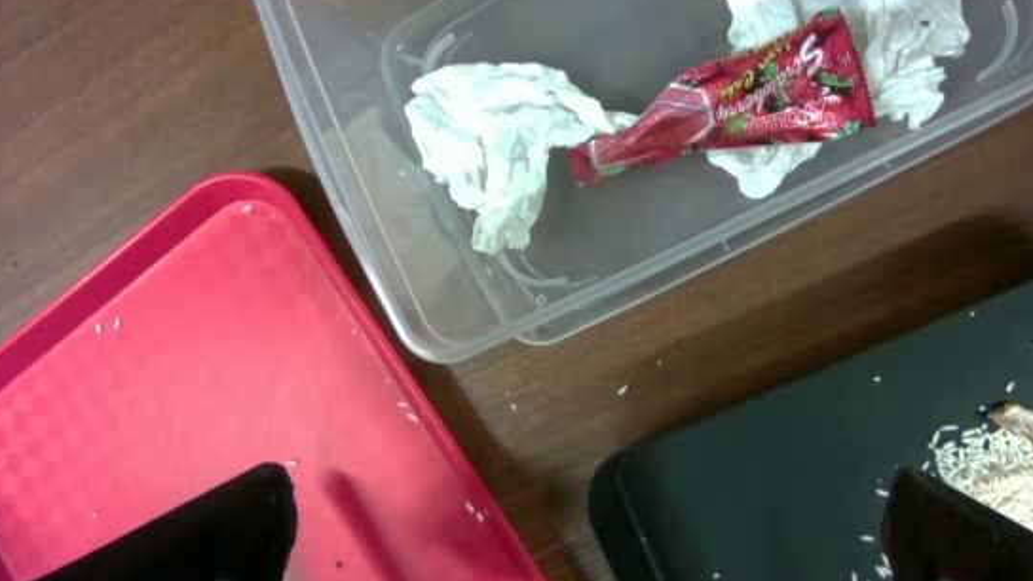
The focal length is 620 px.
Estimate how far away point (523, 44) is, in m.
0.322
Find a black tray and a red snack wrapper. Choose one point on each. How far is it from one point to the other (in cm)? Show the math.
Black tray: at (735, 506), depth ≈ 29.9 cm
Red snack wrapper: at (781, 92), depth ≈ 27.0 cm
Difference in the image plane ≈ 19.4 cm
Depth difference = 29.9 − 27.0 = 2.9 cm
Distance = √(difference in the image plane² + depth difference²) = √(19.4² + 2.9²) = 19.6 cm
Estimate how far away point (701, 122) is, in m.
0.279
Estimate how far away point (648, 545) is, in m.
0.305
